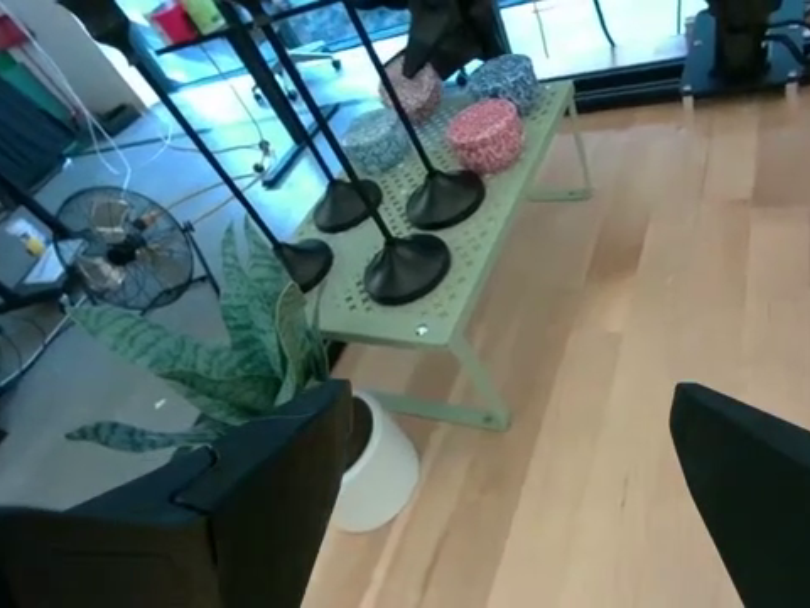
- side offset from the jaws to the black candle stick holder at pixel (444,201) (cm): left by 2.3
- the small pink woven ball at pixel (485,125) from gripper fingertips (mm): 373
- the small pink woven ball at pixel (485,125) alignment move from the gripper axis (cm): right by 1.0 and up by 4.4
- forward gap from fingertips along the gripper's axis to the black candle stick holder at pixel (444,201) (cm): 34.8
